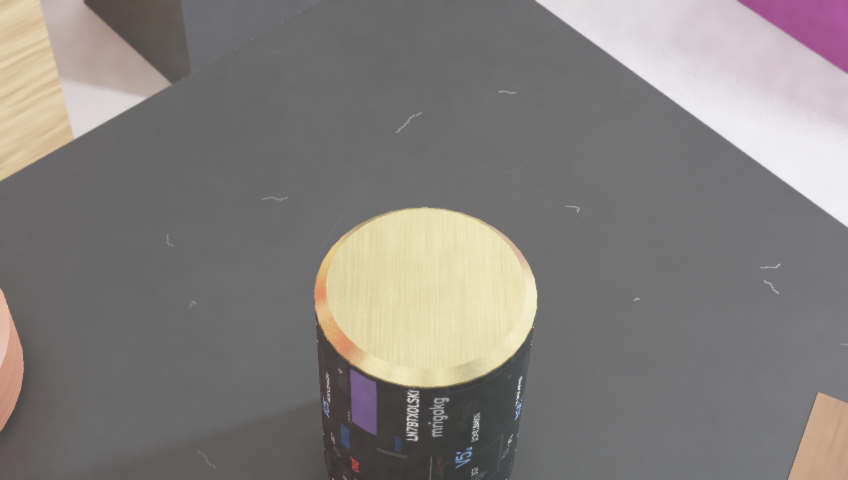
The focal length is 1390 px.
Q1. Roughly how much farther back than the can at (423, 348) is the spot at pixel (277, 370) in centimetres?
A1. around 12.4 cm

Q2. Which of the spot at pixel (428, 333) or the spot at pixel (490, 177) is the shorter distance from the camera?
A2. the spot at pixel (428, 333)

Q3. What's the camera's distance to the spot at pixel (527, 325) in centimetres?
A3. around 45.4 cm

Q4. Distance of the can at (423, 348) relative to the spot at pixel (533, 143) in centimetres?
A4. around 22.8 cm

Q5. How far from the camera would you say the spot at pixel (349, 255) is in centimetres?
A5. around 46.7 cm

